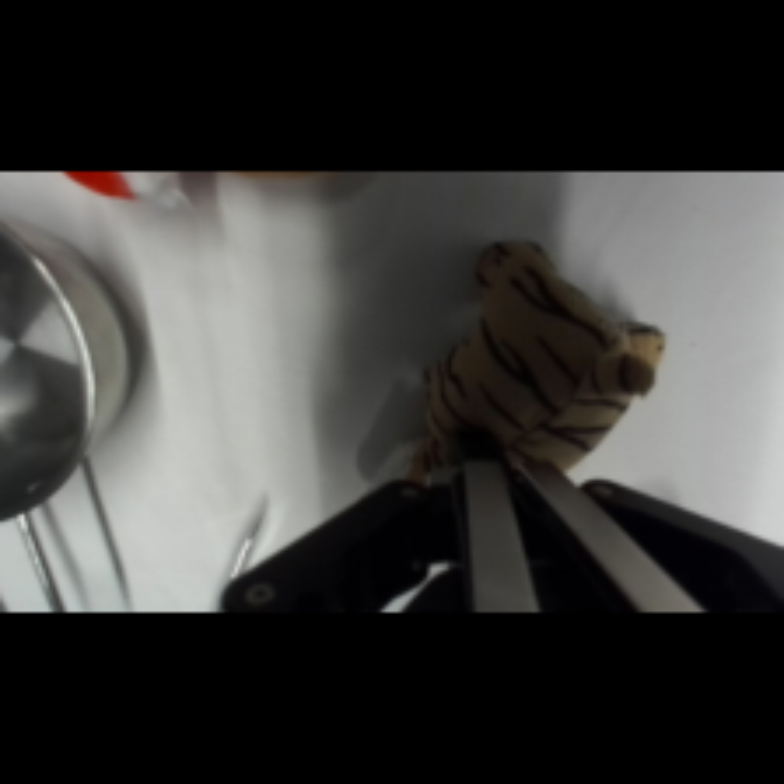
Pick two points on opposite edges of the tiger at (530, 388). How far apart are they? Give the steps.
Actual size: about 6.5 cm
Endpoints: (452, 351), (610, 426)
Size in the image = sqrt((610 - 452)^2 + (426 - 351)^2) = 175 px
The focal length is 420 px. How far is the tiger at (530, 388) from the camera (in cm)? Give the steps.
Distance from the camera = focal length * actual size / size in the image = 420 * 6.5 / 175 = 15.6 cm
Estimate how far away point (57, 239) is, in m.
0.19
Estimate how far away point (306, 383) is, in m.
0.21
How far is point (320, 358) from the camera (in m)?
0.20
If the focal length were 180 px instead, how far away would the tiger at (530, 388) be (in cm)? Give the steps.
Distance from the camera = focal length * actual size / size in the image = 180 * 6.5 / 175 = 6.7 cm
